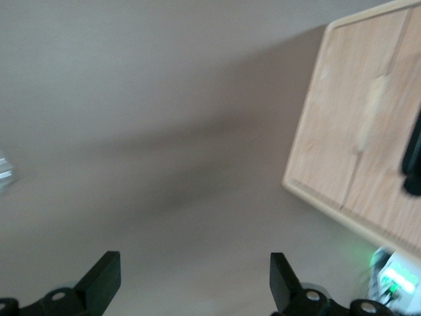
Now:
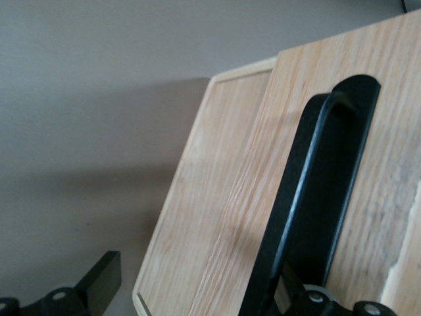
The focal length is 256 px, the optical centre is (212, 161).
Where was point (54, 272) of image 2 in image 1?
[245, 164]
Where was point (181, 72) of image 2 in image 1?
[307, 25]
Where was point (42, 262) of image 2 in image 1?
[239, 158]
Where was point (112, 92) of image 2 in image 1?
[267, 50]
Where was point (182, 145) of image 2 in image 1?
[310, 79]
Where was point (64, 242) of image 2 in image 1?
[248, 147]
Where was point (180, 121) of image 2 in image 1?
[308, 62]
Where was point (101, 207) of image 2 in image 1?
[265, 125]
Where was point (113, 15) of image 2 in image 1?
out of view
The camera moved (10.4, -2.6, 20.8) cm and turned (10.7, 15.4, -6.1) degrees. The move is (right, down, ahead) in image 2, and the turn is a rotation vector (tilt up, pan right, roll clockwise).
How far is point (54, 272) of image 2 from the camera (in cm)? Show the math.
Same point in image 1: (245, 164)
Lens distortion: small
With the camera's turn undone = (245, 164) rotated by (-10.7, -15.4, 6.1) degrees = (173, 213)
Parallax in x = 173 − 54 = 119 px
Pixels from centre = 173 − 212 = -39 px
Depth = (focal length × move right − pixels from centre × move ahead) ÷ parallax = (256 × 10.4 − (-39) × 20.8) ÷ 119 = (2662.4 − (-811.2)) ÷ 119 = 3473.6 ÷ 119 = 29.2 cm
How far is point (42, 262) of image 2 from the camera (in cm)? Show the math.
Same point in image 1: (239, 158)
Lens distortion: small
With the camera's turn undone = (239, 158) rotated by (-10.7, -15.4, 6.1) degrees = (167, 206)
Parallax in x = 167 − 42 = 125 px
Pixels from centre = 167 − 212 = -45 px
Depth = (focal length × move right − pixels from centre × move ahead) ÷ parallax = (256 × 10.4 − (-45) × 20.8) ÷ 125 = (2662.4 − (-936)) ÷ 125 = 3598.4 ÷ 125 = 28.8 cm
